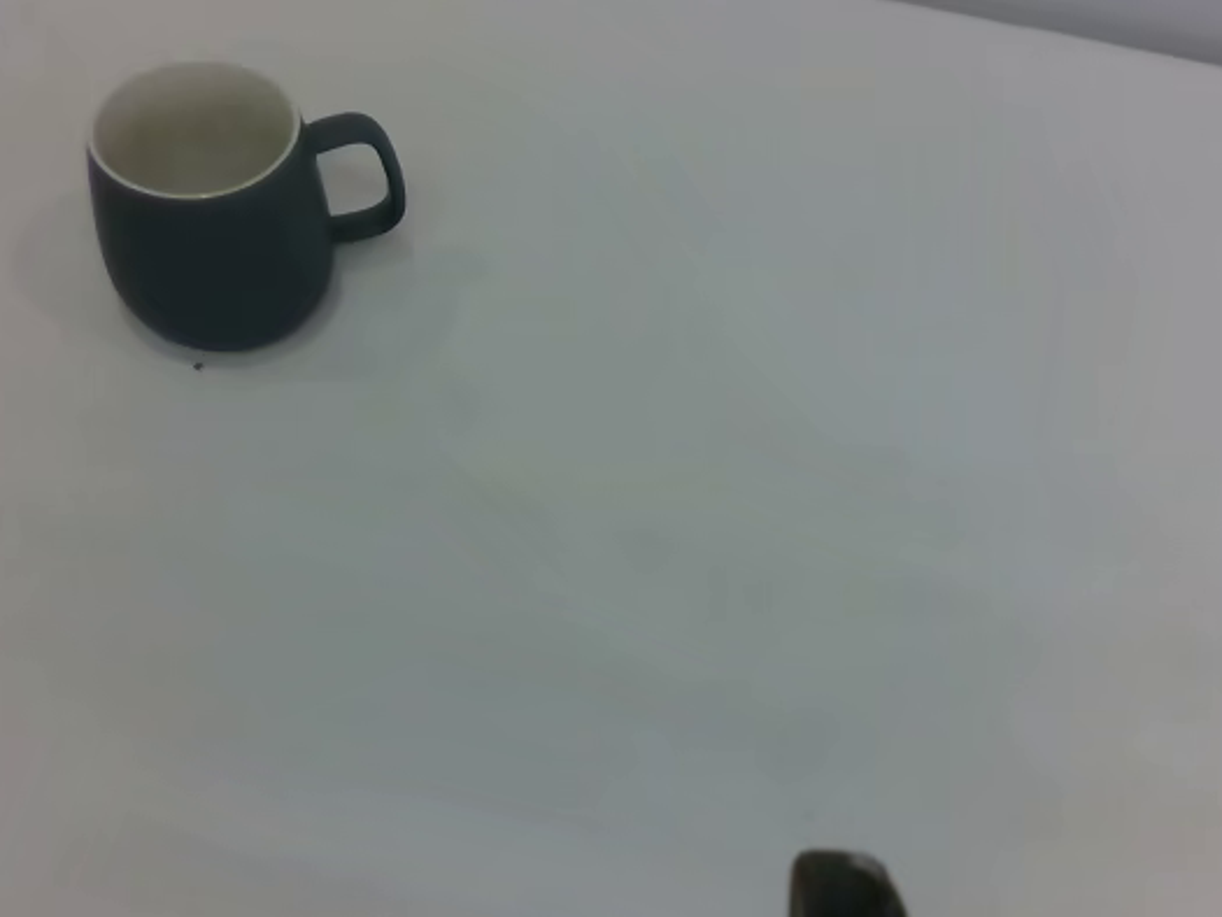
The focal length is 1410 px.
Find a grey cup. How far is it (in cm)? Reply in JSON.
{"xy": [217, 210], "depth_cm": 52.8}
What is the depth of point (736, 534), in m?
0.559
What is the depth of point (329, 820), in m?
0.491
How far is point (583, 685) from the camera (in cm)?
52.2
